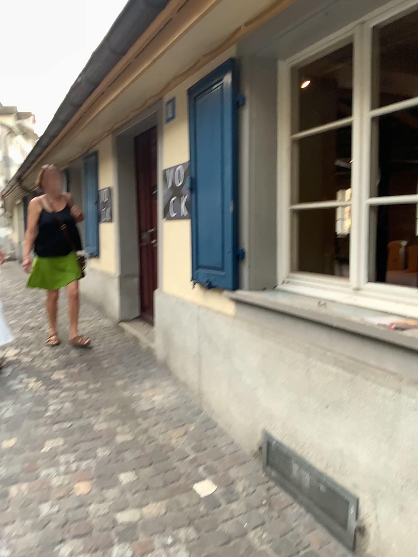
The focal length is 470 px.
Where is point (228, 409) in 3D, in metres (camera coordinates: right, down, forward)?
(0.11, 0.78, 2.74)

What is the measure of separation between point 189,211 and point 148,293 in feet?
5.40

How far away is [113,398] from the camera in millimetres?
3312

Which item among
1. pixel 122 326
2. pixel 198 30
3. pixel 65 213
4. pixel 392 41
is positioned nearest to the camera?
pixel 198 30

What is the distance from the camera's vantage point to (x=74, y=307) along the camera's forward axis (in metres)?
4.59

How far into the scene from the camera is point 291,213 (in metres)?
2.61

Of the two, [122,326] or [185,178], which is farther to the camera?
[122,326]

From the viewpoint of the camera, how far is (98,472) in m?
2.44

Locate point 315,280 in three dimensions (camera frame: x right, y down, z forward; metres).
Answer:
(0.55, 0.02, 2.42)

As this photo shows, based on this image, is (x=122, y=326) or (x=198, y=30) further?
(x=122, y=326)

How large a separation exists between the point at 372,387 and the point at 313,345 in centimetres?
37

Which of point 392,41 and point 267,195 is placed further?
point 392,41

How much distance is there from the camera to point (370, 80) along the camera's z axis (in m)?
2.02

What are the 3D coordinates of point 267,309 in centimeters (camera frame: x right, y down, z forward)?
(29, 16, 232)

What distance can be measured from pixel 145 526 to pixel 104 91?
3071 mm

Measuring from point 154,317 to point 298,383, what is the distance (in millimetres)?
1976

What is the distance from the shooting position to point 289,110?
99.5 inches

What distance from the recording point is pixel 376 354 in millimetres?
1694

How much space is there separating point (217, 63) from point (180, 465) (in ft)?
7.52

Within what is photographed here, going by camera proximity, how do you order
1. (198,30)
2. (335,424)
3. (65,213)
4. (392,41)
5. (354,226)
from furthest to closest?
(65,213) > (392,41) > (198,30) > (354,226) > (335,424)

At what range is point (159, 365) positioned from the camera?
3.87 m

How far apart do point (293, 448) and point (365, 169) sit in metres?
1.31

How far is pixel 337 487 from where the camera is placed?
1892mm
